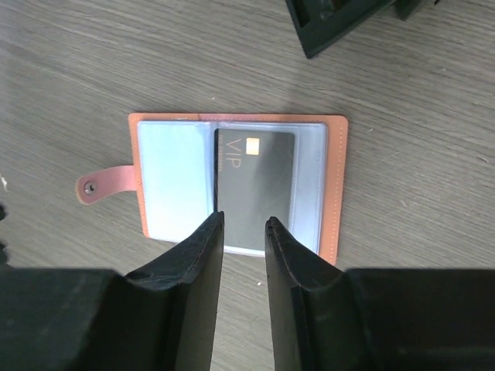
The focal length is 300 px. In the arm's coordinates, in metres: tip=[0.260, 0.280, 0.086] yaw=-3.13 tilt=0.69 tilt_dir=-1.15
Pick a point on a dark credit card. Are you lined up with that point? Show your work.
Dark credit card: pixel (253, 160)
Spot straight below the gripper: (273, 190)
Gap right in the image ≈ -0.014 m
Gap up in the image ≈ 0.020 m
Image right, in the arm's axes = (cos(yaw), sin(yaw)) = (cos(-3.13), sin(-3.13)) = (-1.000, -0.012)
Image up, in the arm's axes = (-sin(yaw), cos(yaw)) = (0.012, -1.000)
Move = gap right × image right + gap up × image up = -0.014 × (-1.000, -0.012) + 0.020 × (0.012, -1.000) = (0.014, -0.020) m
New position = tip + move = (0.260, 0.280) + (0.014, -0.020) = (0.274, 0.260) m
Length of the move = √(0.014² + (-0.020)²) = 0.024 m
Lined up (within 0.02 m)? 0.024 ≥ 0.02, so no
